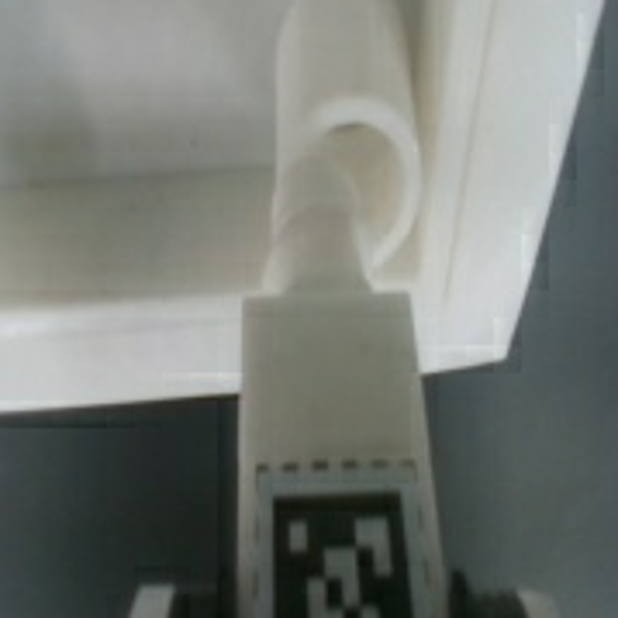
the spot at (498, 319) depth value (metres)	0.15
the panel @ (122, 277) distance to camera (metres)	0.14
the spot at (543, 105) z-depth (metres)	0.12
the spot at (478, 367) camera range (metres)	0.21
